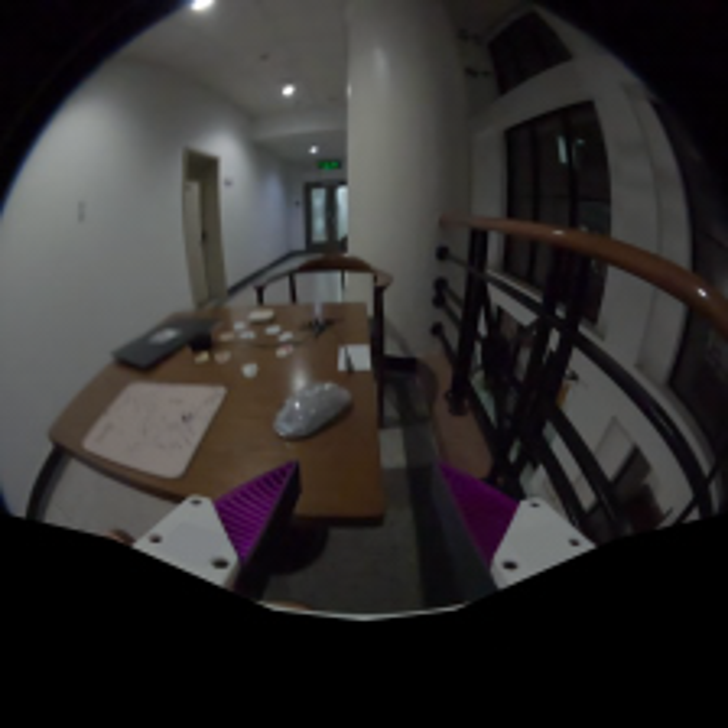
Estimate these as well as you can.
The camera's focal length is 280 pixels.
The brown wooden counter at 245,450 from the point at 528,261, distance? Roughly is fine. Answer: 6.0 m
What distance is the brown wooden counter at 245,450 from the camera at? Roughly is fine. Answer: 0.3 m
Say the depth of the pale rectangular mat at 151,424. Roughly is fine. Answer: 0.4 m
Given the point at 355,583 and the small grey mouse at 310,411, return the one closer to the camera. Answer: The small grey mouse at 310,411
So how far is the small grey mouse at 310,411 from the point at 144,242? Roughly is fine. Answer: 2.7 m
